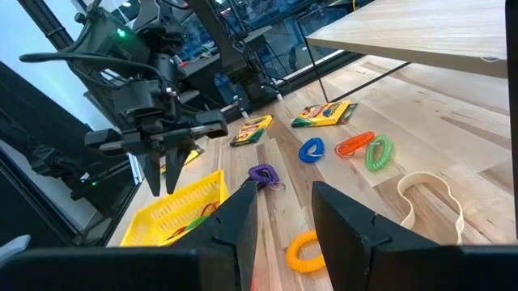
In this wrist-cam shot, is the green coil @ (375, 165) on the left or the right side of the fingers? Confirmed: right.
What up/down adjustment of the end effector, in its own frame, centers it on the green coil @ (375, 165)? The TCP, moving up or down in gripper coordinates to center on the green coil @ (375, 165), needs to go 0.081 metres down.
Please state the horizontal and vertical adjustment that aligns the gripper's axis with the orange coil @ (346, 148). The gripper should go 0.104 metres to the right and 0.080 metres down.
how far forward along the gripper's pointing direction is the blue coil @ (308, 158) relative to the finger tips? It's 0.278 metres.
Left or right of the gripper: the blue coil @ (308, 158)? The answer is right.
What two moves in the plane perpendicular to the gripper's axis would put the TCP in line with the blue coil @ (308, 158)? In the gripper's frame, pointing the fingers straight at the blue coil @ (308, 158) calls for a shift of 0.053 metres to the right and 0.103 metres down.
